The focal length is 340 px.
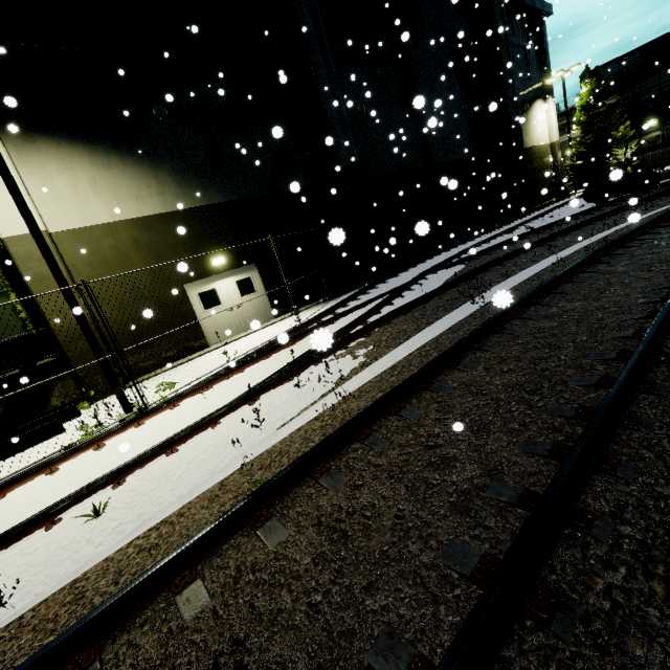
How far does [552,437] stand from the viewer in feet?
9.91

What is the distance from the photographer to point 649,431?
2.73 m

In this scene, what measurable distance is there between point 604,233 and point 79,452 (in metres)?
15.4

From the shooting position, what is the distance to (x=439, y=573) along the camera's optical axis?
7.19ft

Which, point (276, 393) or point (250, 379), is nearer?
point (276, 393)

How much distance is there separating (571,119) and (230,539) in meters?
44.3

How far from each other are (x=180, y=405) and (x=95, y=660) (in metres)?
4.90

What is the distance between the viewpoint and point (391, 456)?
11.3 feet

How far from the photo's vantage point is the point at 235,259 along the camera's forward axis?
1329 centimetres

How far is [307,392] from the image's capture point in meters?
5.77

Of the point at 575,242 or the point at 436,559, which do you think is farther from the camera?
the point at 575,242

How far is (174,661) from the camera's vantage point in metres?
2.18

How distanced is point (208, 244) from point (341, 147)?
6953 millimetres

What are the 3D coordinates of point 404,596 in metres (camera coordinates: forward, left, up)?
(2.12, -0.44, -1.66)

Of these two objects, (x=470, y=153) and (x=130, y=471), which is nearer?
(x=130, y=471)

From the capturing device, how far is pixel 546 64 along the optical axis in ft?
97.2

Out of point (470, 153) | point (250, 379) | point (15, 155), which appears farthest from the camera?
point (470, 153)

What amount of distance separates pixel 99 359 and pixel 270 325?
23.2 ft

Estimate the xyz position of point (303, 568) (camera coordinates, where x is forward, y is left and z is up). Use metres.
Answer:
(2.53, 0.24, -1.77)

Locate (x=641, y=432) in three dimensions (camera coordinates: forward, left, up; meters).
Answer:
(2.75, -2.51, -0.80)

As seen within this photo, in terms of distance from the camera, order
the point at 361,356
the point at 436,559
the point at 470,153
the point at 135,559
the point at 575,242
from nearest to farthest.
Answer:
the point at 436,559
the point at 135,559
the point at 361,356
the point at 575,242
the point at 470,153

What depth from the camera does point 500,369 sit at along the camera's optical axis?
14.6 ft

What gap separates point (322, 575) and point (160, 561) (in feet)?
4.47
